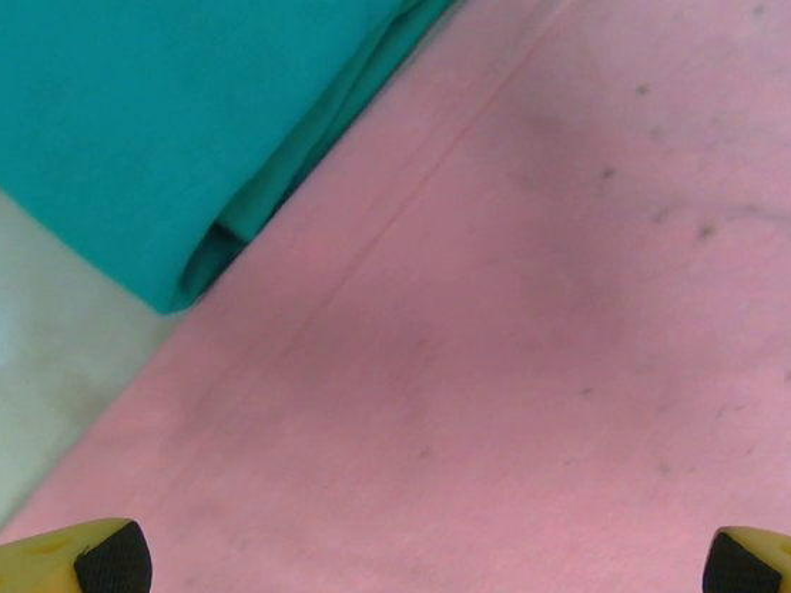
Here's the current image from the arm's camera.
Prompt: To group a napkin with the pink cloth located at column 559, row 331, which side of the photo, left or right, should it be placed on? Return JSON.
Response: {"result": "right"}

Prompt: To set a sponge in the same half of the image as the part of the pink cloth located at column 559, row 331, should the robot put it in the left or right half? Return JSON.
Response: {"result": "right"}

